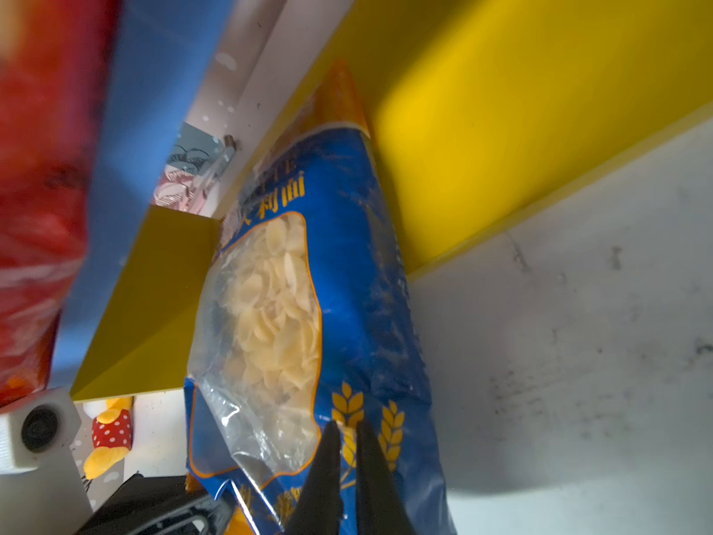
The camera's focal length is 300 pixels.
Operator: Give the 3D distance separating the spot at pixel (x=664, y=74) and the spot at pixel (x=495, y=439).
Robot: Around 5.5 inches.
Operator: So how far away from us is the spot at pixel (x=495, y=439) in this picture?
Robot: 5.3 inches, roughly.
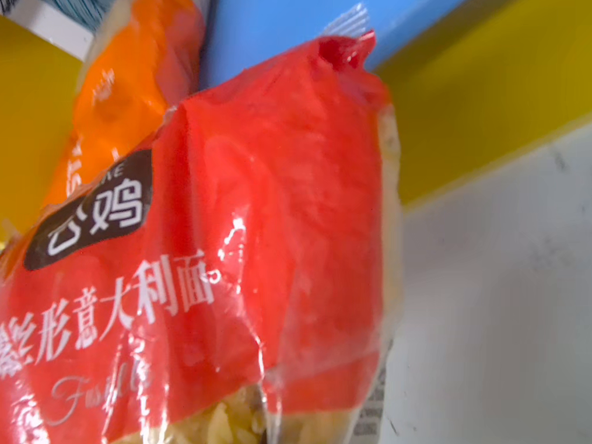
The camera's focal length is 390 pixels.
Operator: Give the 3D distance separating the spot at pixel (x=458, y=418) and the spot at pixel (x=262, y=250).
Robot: Around 8.6 inches.
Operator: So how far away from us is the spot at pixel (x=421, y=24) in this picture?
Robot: 6.5 inches, roughly.
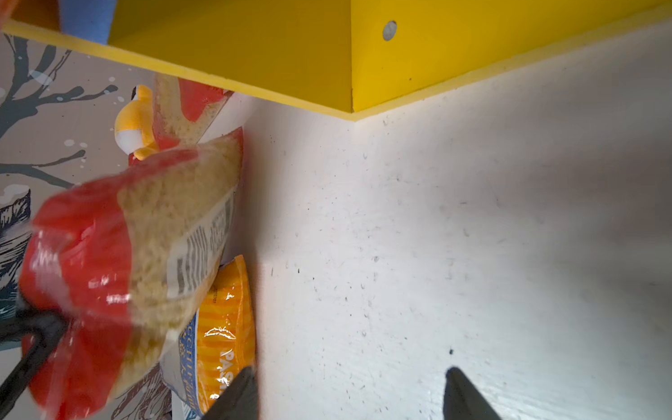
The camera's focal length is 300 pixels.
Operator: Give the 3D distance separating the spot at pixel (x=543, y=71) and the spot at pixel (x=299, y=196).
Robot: Around 7.3 inches.
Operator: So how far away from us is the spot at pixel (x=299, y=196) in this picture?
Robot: 10.1 inches, roughly.
